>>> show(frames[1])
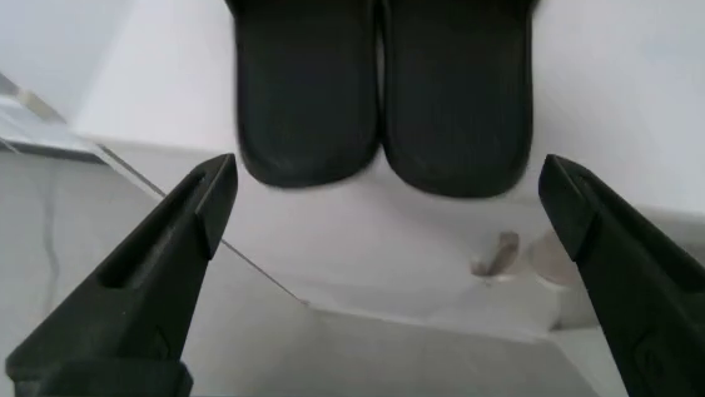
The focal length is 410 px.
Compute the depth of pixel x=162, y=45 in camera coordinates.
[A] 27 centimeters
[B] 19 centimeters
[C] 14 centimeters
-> [A] 27 centimeters
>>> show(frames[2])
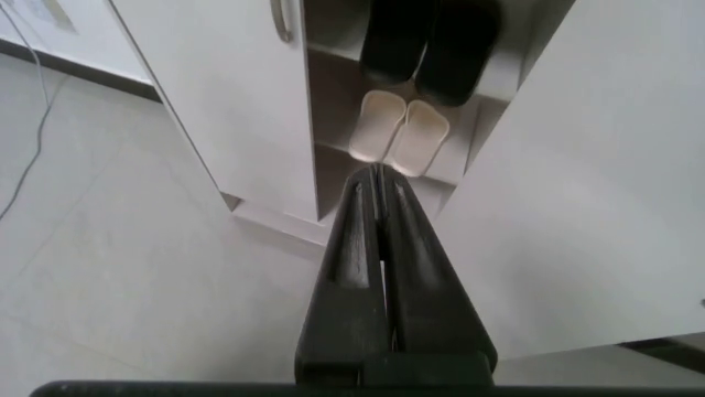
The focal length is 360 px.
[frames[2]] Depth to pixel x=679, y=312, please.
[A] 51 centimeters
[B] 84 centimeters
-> [A] 51 centimeters
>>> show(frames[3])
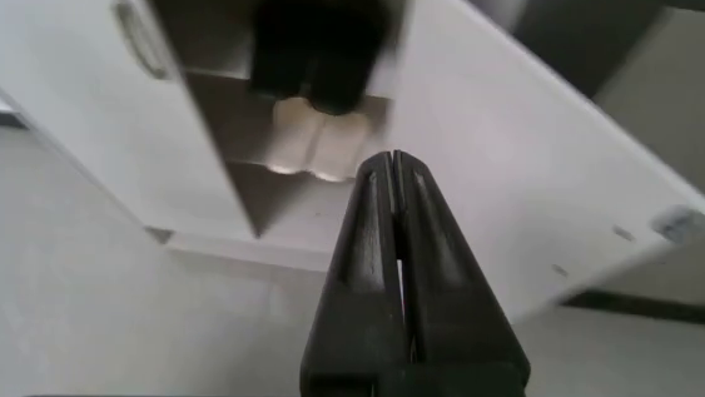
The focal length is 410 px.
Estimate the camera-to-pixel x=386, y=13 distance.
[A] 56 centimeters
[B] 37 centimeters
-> [A] 56 centimeters
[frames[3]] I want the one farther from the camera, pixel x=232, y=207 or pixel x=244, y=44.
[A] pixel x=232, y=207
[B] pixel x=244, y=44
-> [A] pixel x=232, y=207
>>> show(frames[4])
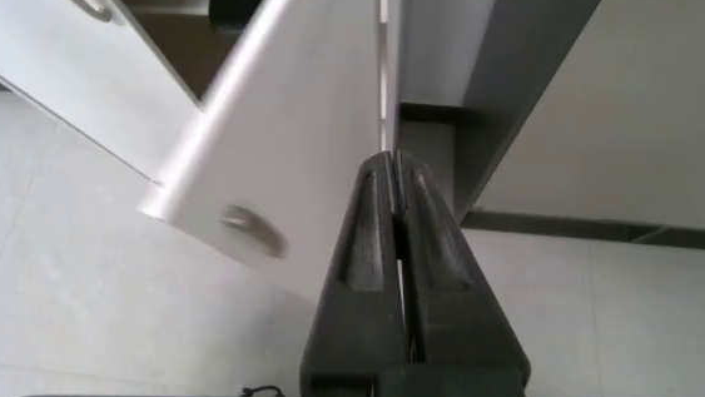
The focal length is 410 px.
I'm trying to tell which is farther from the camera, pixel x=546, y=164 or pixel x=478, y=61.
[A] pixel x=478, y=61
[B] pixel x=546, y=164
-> [A] pixel x=478, y=61
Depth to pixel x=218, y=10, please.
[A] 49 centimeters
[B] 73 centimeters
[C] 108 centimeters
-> [A] 49 centimeters
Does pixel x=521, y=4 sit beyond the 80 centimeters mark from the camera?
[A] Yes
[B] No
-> [B] No
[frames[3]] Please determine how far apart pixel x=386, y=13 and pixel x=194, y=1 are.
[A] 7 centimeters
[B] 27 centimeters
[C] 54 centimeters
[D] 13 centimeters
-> [B] 27 centimeters
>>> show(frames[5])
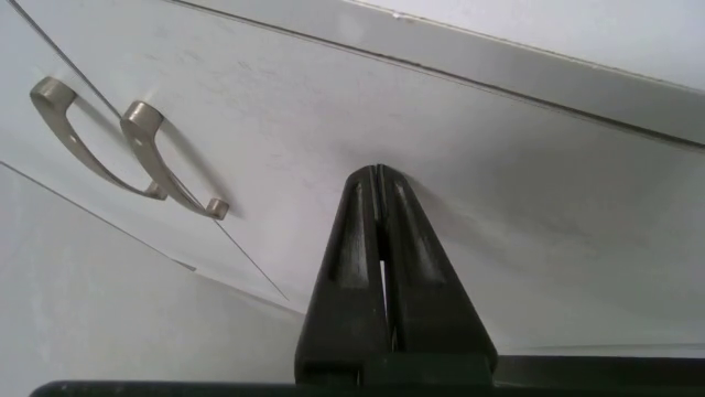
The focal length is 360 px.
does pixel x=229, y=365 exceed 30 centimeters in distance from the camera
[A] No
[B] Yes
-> [B] Yes
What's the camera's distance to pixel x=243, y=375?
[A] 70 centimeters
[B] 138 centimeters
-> [A] 70 centimeters
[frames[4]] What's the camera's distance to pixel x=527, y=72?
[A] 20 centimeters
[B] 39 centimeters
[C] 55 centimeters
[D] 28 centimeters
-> [C] 55 centimeters
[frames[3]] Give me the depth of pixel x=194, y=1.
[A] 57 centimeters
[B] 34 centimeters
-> [A] 57 centimeters
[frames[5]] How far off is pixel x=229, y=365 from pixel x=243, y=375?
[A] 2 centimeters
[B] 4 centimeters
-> [B] 4 centimeters
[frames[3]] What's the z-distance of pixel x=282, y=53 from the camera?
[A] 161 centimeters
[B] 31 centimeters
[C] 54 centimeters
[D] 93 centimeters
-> [C] 54 centimeters
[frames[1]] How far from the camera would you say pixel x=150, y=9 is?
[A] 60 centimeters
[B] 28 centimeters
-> [B] 28 centimeters
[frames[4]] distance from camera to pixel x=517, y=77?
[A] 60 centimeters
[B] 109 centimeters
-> [A] 60 centimeters
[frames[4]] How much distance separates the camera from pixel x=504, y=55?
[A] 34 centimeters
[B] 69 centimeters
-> [B] 69 centimeters
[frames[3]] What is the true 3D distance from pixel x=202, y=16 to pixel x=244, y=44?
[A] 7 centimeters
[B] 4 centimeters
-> [A] 7 centimeters
